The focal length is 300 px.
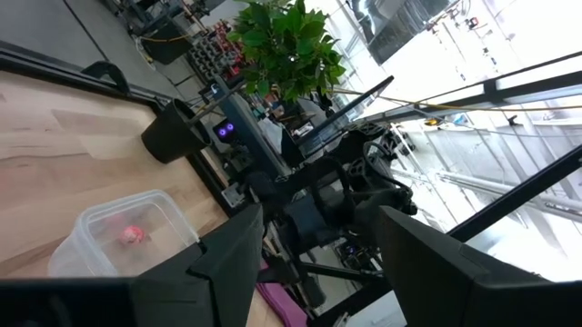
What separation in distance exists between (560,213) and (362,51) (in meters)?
3.205

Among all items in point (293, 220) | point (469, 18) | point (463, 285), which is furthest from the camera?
point (469, 18)

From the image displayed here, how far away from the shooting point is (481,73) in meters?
3.127

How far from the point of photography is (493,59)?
2.951 metres

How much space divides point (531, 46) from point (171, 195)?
3.300m

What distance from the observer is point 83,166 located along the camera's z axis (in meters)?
0.406

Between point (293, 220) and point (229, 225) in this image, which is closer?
point (229, 225)

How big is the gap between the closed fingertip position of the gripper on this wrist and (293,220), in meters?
0.269

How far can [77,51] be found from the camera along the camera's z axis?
7.150 ft

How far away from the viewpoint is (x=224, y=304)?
0.064m

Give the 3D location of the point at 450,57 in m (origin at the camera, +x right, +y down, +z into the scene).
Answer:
(1.816, -1.260, 3.377)

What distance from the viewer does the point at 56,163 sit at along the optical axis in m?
0.368

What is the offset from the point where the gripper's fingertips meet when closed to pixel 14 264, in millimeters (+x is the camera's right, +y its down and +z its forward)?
(-255, 67, 146)

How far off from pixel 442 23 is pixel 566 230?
2.563 meters

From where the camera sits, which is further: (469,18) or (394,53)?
(394,53)

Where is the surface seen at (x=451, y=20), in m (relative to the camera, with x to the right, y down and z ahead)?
(1.729, -1.601, 3.191)

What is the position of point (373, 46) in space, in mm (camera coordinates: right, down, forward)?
(1189, -1787, 4373)

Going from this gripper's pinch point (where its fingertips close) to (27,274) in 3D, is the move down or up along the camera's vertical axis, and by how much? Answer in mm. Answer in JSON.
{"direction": "down", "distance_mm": 78}

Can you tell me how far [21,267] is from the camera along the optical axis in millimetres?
259

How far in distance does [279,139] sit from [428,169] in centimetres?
389.7

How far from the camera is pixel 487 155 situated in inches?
145.59

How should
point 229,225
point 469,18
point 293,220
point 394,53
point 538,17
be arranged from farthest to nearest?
point 394,53 > point 469,18 > point 538,17 > point 293,220 > point 229,225

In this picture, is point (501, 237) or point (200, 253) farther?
point (501, 237)

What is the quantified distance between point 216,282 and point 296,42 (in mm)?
574

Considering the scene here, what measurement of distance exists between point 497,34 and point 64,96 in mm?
3526

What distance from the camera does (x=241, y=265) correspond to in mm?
76

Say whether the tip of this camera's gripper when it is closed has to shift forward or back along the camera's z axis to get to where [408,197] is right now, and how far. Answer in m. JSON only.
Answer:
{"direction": "forward", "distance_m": 0.226}
